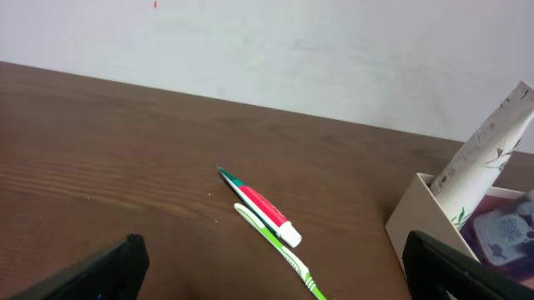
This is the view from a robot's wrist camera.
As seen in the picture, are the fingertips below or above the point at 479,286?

The fingertips appear above the point at 479,286 in the picture.

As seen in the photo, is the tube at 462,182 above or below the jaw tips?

In the photo, the tube at 462,182 is above the jaw tips.

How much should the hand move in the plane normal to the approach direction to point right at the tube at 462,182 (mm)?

To center the tube at 462,182 on the tool axis, the gripper moves 191 millimeters to the right and 73 millimeters down.

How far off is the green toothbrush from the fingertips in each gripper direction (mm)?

Estimate: 33 millimeters to the right, 156 millimeters down and 121 millimeters forward.

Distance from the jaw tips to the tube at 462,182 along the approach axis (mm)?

Close to 153 millimeters.

